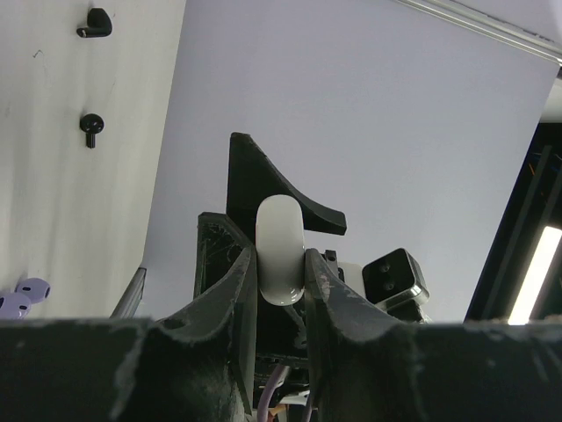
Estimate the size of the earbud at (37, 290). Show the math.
Physical size ≈ 1.7 cm
Endpoints: (23, 281), (47, 297)
Size in the image = √((47 − 23)² + (297 − 281)²) = 29 px
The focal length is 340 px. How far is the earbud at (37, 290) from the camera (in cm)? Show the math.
Depth = focal length × physical size ÷ size in the image = 340 × 1.7 ÷ 29 = 19.9 cm
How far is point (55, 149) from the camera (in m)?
0.217
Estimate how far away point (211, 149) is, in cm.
75.3
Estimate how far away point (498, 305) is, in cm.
228.9
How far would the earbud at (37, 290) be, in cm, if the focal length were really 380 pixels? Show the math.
Depth = focal length × physical size ÷ size in the image = 380 × 1.7 ÷ 29 = 22.3 cm
